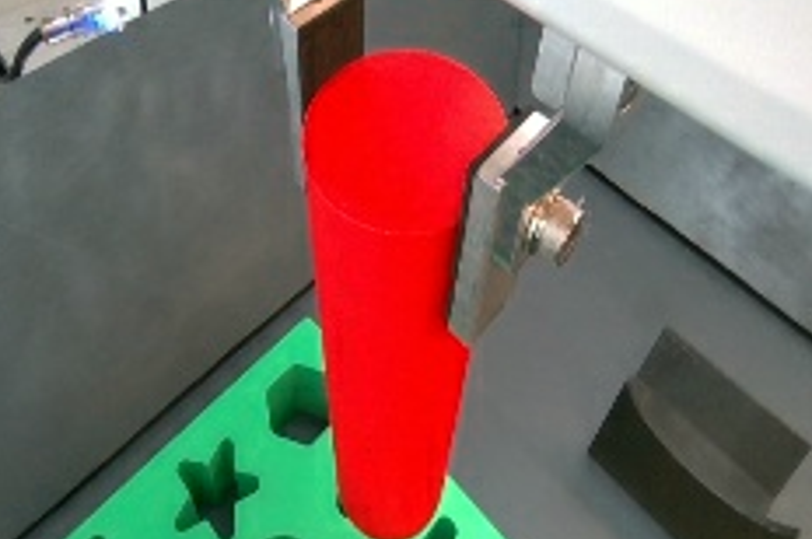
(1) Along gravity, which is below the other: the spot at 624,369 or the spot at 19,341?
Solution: The spot at 624,369
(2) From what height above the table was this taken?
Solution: 38.0cm
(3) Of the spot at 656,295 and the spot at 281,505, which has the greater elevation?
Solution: The spot at 281,505
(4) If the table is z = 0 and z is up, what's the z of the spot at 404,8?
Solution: 11.9cm
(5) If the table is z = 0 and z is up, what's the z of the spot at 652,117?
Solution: 7.1cm
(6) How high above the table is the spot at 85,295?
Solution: 7.2cm
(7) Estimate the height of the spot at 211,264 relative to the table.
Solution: 4.8cm
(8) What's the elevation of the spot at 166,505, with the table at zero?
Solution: 4.8cm
